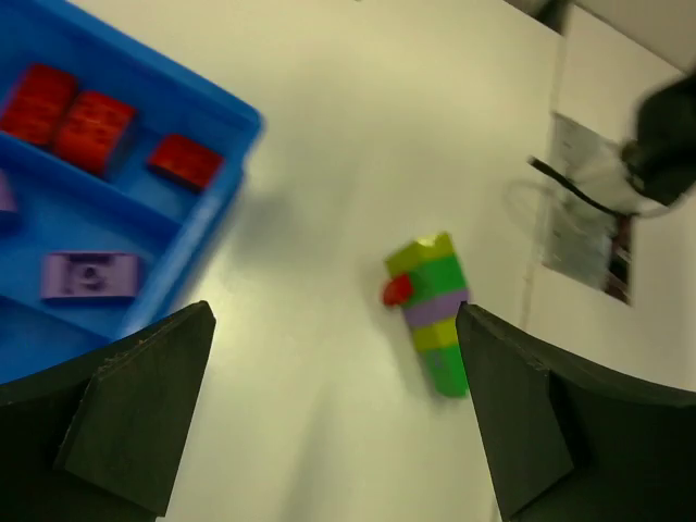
Question: please estimate depth for point <66, 256>
Answer: 28.2 centimetres.

Question: Need the farther of point <568, 133> and point <336, 208> from the camera.
Answer: Point <568, 133>.

Question: Please tell me the depth of point <613, 244> as seen from the camera.
Answer: 48.4 centimetres.

Question: Work out which of point <609, 42> and point <349, 53> is closer to the camera.
Answer: Point <349, 53>.

Question: Compute the depth of point <121, 42> in camera coordinates.
Answer: 27.6 centimetres.

